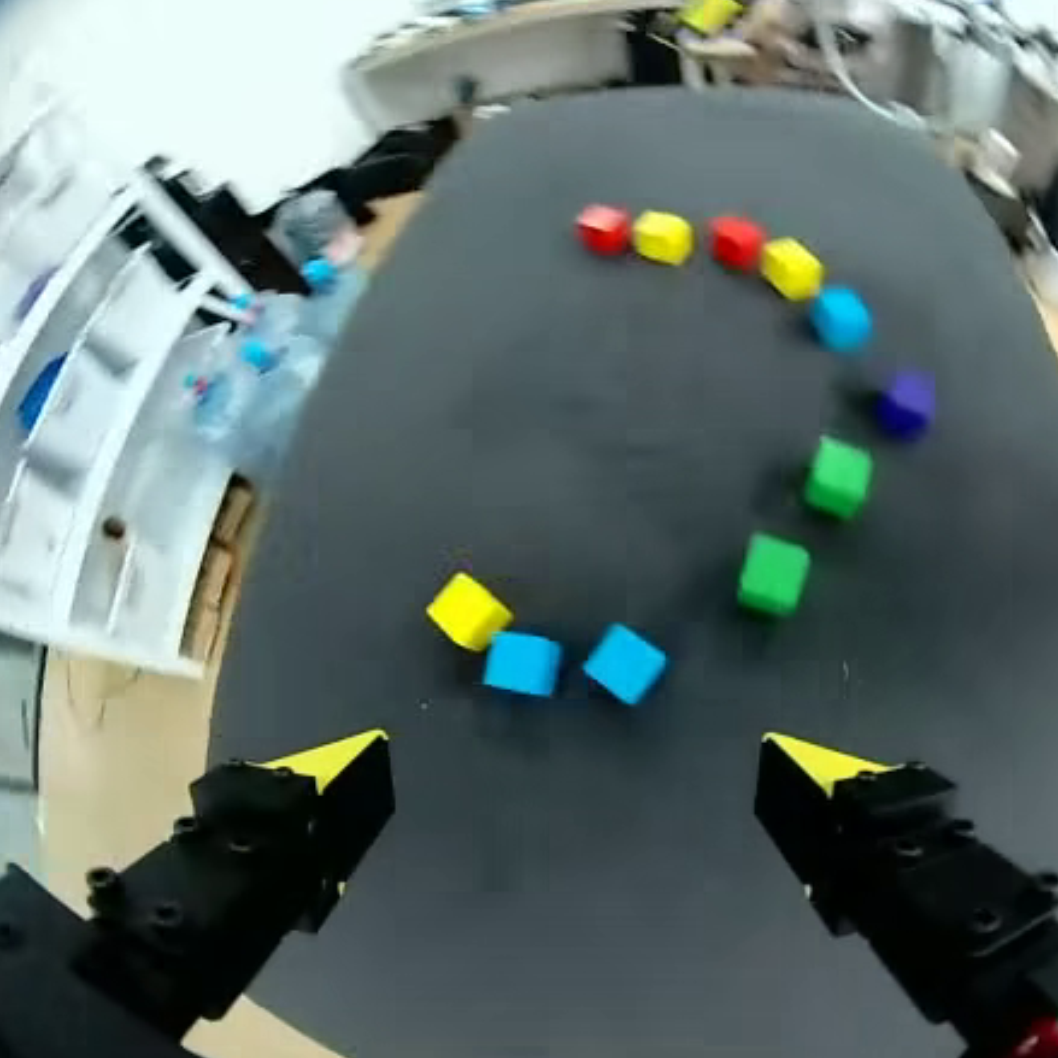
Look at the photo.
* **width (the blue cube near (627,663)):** 33 mm.
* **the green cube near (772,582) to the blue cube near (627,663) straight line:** 85 mm.
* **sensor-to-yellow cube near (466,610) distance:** 277 mm.
